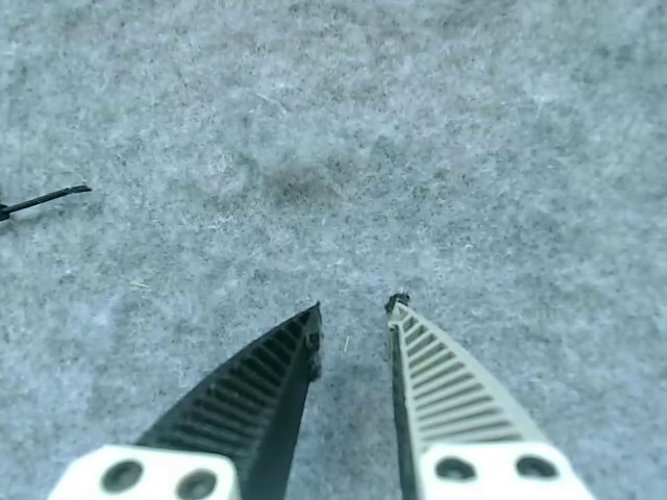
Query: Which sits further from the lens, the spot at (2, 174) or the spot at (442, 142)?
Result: the spot at (2, 174)
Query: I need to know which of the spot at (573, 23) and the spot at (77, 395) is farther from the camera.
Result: the spot at (77, 395)
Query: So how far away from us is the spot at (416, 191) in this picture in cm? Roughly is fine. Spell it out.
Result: thirteen centimetres
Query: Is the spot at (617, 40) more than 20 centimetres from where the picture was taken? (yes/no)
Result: no
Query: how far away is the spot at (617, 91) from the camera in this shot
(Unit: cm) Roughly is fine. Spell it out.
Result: twelve centimetres
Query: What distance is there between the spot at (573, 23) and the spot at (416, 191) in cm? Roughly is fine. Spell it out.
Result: six centimetres
